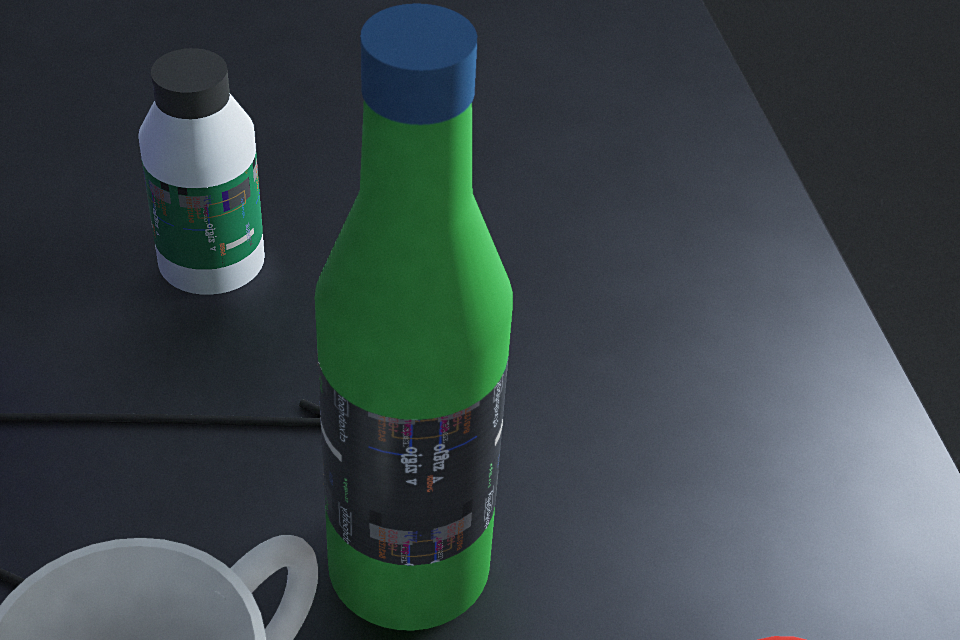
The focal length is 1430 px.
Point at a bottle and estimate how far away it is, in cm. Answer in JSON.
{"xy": [413, 338], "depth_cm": 40.9}
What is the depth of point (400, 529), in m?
0.468
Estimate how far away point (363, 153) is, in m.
0.390
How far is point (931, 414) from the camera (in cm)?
181.3
